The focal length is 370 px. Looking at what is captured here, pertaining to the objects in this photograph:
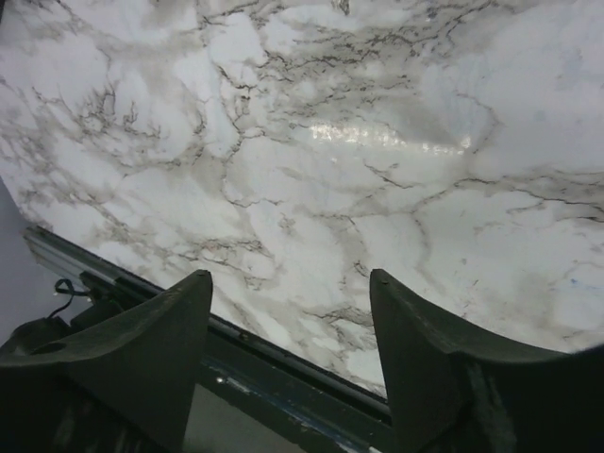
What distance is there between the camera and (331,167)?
22.1cm

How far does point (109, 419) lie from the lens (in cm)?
7.0

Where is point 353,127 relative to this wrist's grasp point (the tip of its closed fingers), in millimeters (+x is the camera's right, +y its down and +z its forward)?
(33, -74, 51)

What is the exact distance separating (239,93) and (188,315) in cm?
16.2

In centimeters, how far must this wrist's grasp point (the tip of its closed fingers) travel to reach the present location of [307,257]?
12.1

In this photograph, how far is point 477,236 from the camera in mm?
191

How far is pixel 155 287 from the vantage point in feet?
1.474

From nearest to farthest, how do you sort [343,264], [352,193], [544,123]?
[544,123]
[352,193]
[343,264]

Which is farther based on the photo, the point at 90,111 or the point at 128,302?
the point at 128,302

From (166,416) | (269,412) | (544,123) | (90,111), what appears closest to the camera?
(166,416)

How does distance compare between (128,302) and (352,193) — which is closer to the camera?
(352,193)

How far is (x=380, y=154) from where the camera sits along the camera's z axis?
19.9cm

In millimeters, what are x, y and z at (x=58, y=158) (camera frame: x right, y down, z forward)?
(-288, -82, 428)

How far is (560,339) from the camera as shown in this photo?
0.628 ft

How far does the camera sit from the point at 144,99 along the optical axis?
0.288 m

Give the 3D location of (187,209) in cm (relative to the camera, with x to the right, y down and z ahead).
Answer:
(-10.4, -1.6, 32.8)

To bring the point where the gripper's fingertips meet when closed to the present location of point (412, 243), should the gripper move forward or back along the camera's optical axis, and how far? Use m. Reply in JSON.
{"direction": "forward", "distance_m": 0.066}

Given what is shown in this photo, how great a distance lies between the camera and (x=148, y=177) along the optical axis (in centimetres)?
33.8

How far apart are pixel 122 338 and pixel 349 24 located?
0.545ft

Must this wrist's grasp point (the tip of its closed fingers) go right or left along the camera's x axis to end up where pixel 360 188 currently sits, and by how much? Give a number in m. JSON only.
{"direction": "right", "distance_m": 0.038}

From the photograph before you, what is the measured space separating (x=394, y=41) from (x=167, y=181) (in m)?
0.228

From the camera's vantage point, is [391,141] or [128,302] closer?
[391,141]

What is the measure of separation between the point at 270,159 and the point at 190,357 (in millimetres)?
155

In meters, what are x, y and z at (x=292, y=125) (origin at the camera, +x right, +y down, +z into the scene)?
(-0.007, -0.062, 0.222)

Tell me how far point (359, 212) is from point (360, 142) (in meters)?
0.044

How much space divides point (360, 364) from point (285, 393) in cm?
13.1

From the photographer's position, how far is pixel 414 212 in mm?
204
